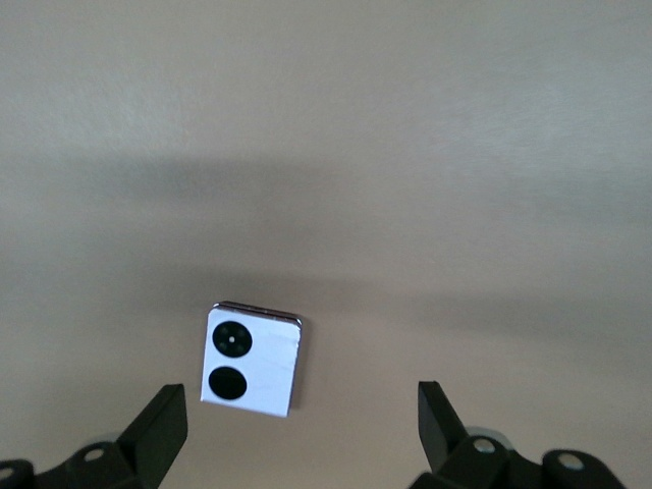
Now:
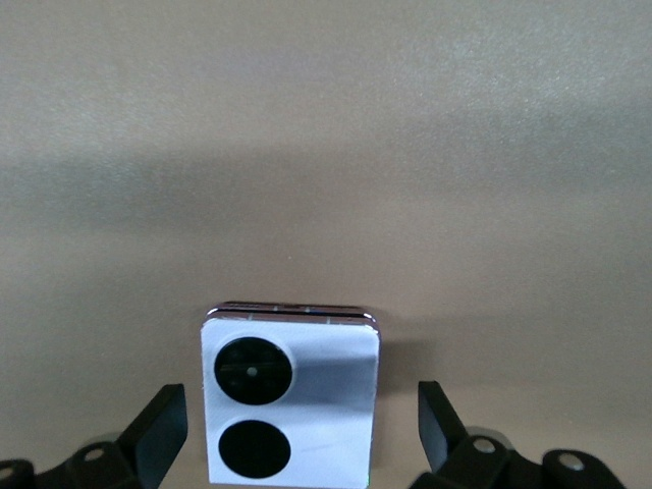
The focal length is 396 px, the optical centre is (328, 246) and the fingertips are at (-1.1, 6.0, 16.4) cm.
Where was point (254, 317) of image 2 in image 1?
[237, 310]
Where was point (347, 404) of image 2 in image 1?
[279, 365]
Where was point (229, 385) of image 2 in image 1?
[219, 345]
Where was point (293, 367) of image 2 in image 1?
[253, 341]
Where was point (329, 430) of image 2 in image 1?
[268, 378]
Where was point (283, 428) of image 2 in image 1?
[244, 374]
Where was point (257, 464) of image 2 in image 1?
[228, 391]
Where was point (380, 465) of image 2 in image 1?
[298, 407]
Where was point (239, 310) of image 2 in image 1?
[230, 306]
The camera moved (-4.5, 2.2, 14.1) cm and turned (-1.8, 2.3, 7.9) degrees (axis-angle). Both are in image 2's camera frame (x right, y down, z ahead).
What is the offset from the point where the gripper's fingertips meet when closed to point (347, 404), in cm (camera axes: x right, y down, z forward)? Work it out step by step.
In image 1: (279, 365)
Lens distortion: small
Corrected for the turn = (279, 365) rotated by (1.8, -2.3, -7.9) degrees = (279, 359)
Disparity in x = 279 - 347 = -68 px
Pixels from centre = 279 - 328 = -49 px
Depth = (focal length * move right - pixels from centre * move ahead) / disparity = (396 * (-4.5) - (-49) * 14.1) / (-68) = (-1782 - (-690.9)) / (-68) = -1091.1 / (-68) = 16.0 cm
Right of the camera = (x - centre x) * depth / focal length = (347 - 328) * 16.0 / 396 = 0.8 cm
Down from the camera = (y - centre y) * depth / focal length = (404 - 246) * 16.0 / 396 = 6.4 cm
From the fingertips = (right, down, depth) - fingertips = (0.8, 6.4, 16.0) - (-1.1, 6.0, 16.4) = (1.9, 0.4, -0.4) cm
Between the fingers? yes
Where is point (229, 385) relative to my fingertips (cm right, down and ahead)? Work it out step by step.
In image 1: (219, 345)
Lens distortion: small
Corrected for the turn = (219, 345) rotated by (1.8, -2.3, -7.9) degrees = (217, 348)
Disparity in y = 348 - 385 = -37 px
Pixels from centre = 348 - 246 = 102 px
Depth = (focal length * move down - pixels from centre * move ahead) / disparity = (396 * 2.2 - 102 * 14.1) / (-37) = (871.2 - 1438.2) / (-37) = -567 / (-37) = 15.3 cm
Right of the camera = (x - centre x) * depth / focal length = (229 - 328) * 15.3 / 396 = -3.8 cm
Down from the camera = (y - centre y) * depth / focal length = (385 - 246) * 15.3 / 396 = 5.4 cm
From the fingertips = (right, down, depth) - fingertips = (-3.8, 5.4, 15.3) - (-1.1, 6.0, 16.4) = (-2.7, -0.6, -1.1) cm
Between the fingers? maybe
